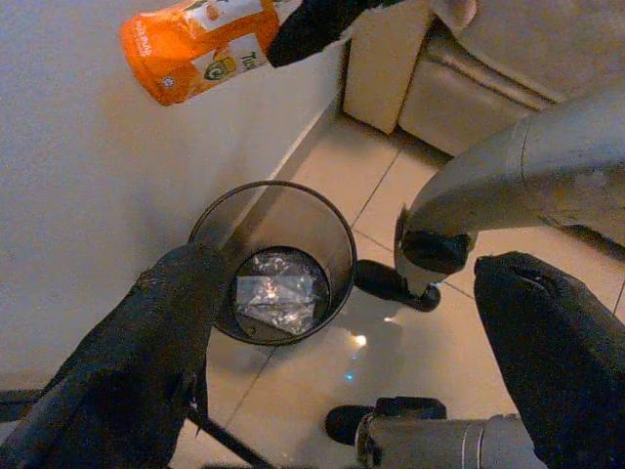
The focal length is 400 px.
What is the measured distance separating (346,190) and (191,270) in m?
0.80

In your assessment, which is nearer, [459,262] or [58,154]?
[58,154]

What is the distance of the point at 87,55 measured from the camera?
0.998 ft

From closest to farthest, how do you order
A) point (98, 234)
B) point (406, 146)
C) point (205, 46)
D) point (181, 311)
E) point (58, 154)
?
point (181, 311)
point (205, 46)
point (58, 154)
point (98, 234)
point (406, 146)

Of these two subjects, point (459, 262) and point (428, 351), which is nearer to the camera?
point (459, 262)

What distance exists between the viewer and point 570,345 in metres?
0.07

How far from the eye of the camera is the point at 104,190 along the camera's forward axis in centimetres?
39.1

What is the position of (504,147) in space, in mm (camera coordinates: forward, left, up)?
(328, -156, 74)

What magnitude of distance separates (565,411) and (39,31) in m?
0.35

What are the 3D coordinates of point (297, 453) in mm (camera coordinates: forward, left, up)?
(707, 31, -381)

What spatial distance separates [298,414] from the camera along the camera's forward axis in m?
0.73

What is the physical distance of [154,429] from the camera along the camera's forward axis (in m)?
0.07

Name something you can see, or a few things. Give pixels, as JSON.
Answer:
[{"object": "crumpled clear wrapper", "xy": [278, 302]}]

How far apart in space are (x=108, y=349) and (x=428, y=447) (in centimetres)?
34.9

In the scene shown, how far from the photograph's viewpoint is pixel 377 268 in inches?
30.71

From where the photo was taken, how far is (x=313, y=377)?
0.75 meters

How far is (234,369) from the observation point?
0.75 meters

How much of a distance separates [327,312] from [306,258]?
0.392 ft
